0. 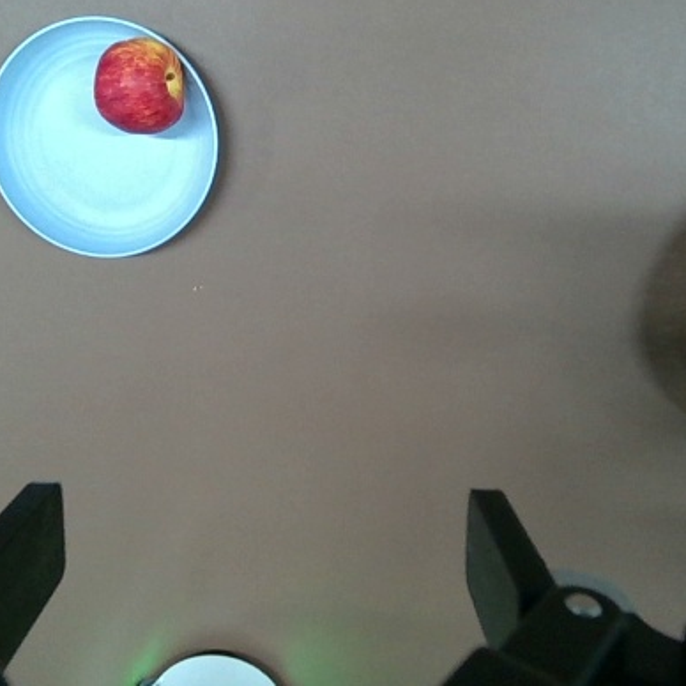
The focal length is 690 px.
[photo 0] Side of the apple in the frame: left.
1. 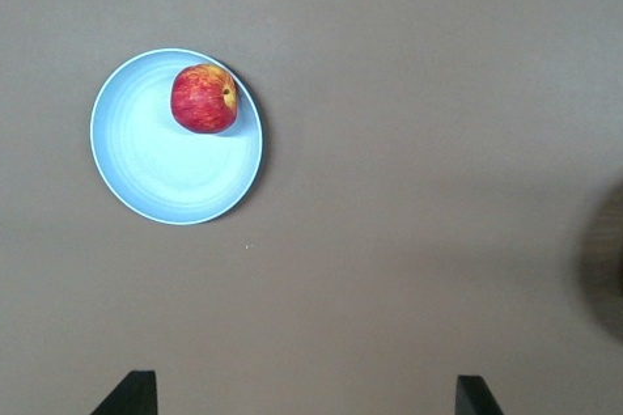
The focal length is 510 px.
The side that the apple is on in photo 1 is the left.
